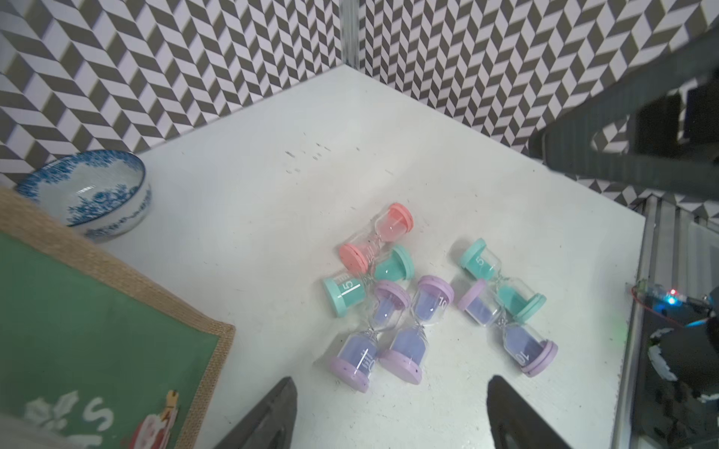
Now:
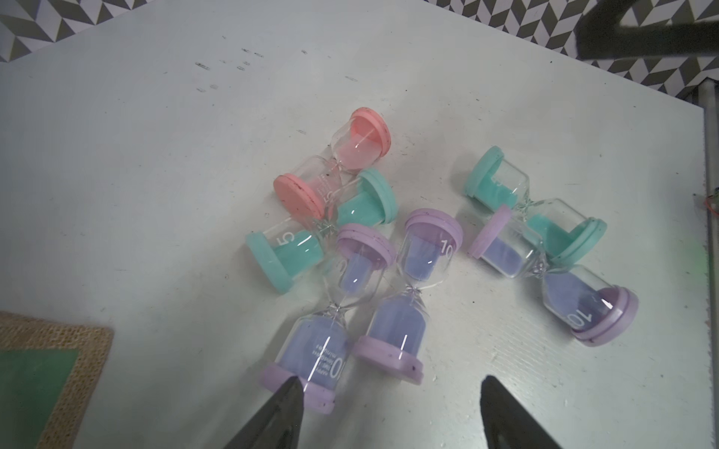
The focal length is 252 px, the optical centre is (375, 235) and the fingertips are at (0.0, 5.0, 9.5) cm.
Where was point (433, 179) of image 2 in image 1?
[440, 251]
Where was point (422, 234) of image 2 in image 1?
[428, 291]
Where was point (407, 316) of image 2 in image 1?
[415, 341]
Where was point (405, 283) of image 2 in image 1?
[415, 321]
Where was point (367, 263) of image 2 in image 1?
[392, 305]
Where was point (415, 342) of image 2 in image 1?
[418, 356]
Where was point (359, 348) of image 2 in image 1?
[385, 355]
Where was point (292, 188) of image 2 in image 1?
[352, 253]
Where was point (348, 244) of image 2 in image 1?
[382, 292]
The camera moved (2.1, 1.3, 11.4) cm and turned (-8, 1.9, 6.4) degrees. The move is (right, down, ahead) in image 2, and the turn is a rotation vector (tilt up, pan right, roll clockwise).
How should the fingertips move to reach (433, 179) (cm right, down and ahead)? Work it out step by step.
Same point in image 1: (440, 251)
Lens distortion: small, but non-square pixels can throw off triangulation
Depth by eye: about 23.7 cm
Right of the camera: about 5.5 cm
Down from the camera: about -5.0 cm
From the fingertips = (right, down, depth) - fingertips = (5.5, -5.0, 23.7) - (0.0, 5.0, 9.5) = (5.5, -10.0, 14.2) cm
If I closed now, would that point be between the fingertips? no
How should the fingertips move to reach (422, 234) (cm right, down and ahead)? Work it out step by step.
Same point in image 1: (428, 291)
Lens distortion: small, but non-square pixels can throw off triangulation
Depth by eye: about 18.0 cm
Right of the camera = (x - centre x) * depth / focal length = (422 - 375) * 18.0 / 252 = 3.4 cm
Down from the camera = (y - centre y) * depth / focal length = (234 - 235) * 18.0 / 252 = -0.1 cm
From the fingertips = (right, down, depth) - fingertips = (3.4, -0.1, 18.0) - (0.0, 5.0, 9.5) = (3.4, -5.1, 8.5) cm
If I closed now, would that point be between the fingertips? no
